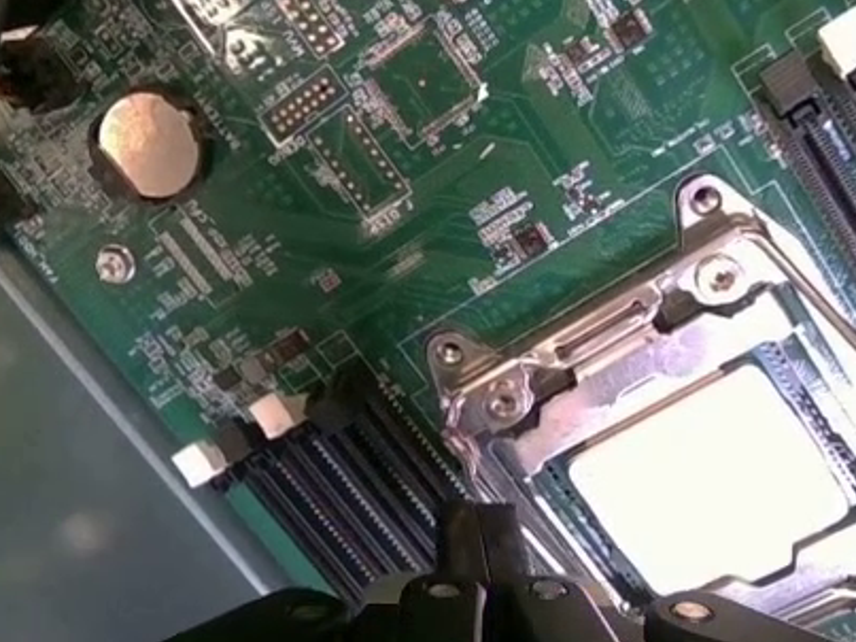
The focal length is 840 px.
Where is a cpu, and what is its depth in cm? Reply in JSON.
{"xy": [710, 462], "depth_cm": 15.9}
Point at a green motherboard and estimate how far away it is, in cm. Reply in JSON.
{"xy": [436, 69], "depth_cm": 15.0}
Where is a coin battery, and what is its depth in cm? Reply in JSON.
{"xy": [149, 145], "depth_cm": 15.7}
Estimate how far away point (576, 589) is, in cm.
10.9
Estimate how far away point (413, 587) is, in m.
0.107
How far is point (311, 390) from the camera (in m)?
0.175
